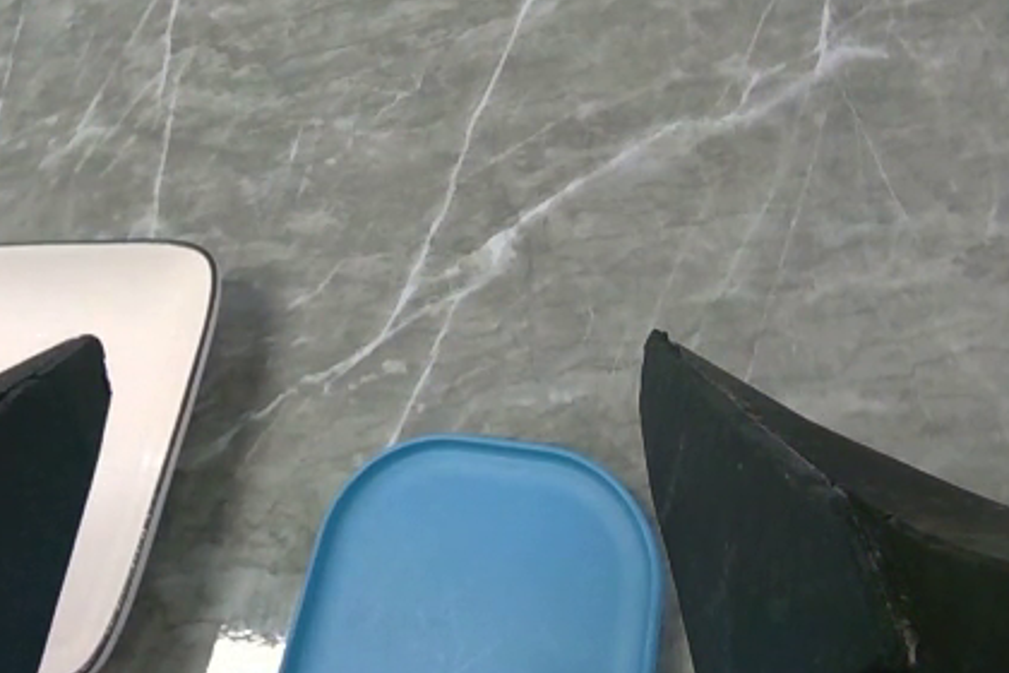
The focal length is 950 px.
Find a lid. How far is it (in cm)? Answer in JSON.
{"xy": [460, 638], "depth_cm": 26.2}
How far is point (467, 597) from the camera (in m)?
0.27
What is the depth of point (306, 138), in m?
0.40
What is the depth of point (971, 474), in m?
0.25
